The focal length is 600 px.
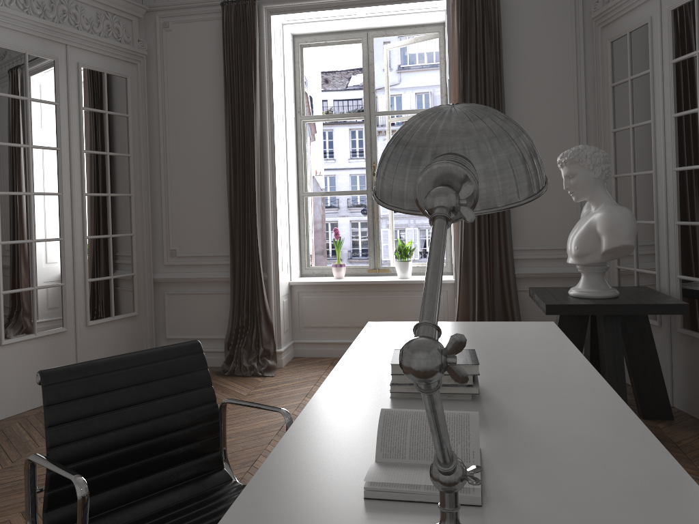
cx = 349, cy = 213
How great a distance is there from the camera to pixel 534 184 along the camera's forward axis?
716 millimetres

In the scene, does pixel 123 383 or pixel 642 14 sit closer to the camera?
pixel 123 383

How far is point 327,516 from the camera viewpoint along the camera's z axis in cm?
111

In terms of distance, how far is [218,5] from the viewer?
206 inches

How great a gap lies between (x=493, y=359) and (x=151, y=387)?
120 centimetres

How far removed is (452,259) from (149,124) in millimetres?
2987

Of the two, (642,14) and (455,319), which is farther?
(455,319)

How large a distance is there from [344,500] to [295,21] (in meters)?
4.86

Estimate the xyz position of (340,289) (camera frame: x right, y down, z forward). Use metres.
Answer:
(-0.08, 0.69, 5.42)

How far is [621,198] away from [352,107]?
486 centimetres

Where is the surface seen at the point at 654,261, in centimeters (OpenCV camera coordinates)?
(202, 32, 399)

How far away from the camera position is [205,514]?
5.19 ft

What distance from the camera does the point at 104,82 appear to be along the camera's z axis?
4.86m

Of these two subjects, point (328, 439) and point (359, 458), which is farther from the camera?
point (328, 439)

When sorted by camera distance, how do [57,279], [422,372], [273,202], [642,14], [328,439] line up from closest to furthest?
[422,372]
[328,439]
[642,14]
[57,279]
[273,202]

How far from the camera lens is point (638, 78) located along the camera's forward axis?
4106mm

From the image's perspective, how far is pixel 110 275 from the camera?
191 inches

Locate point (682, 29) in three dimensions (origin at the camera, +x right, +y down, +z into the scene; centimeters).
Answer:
(201, -111, 364)

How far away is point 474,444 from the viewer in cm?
129

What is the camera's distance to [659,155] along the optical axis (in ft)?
12.8

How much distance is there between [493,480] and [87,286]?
411 centimetres

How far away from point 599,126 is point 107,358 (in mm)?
4018

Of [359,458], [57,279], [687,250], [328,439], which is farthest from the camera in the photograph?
[57,279]
